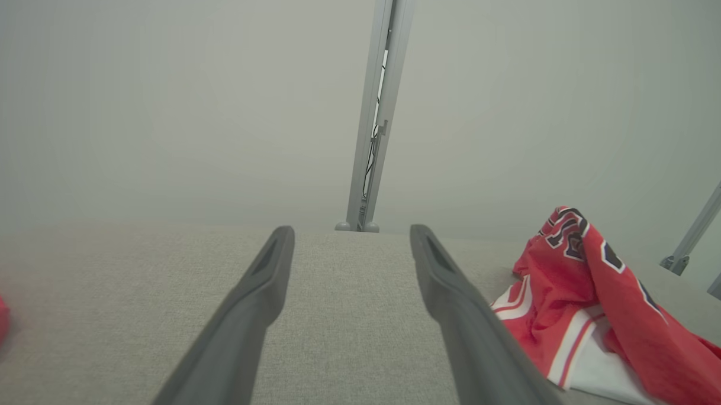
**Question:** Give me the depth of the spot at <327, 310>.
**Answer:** 28.0 centimeters.

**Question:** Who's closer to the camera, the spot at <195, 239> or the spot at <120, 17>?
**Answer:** The spot at <195, 239>.

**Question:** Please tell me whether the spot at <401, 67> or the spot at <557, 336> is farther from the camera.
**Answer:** The spot at <401, 67>.

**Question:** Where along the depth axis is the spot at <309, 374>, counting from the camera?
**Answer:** 22.0 centimeters.

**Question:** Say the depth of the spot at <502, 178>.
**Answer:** 73.3 centimeters.

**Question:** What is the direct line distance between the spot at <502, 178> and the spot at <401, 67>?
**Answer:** 37.2 centimeters.

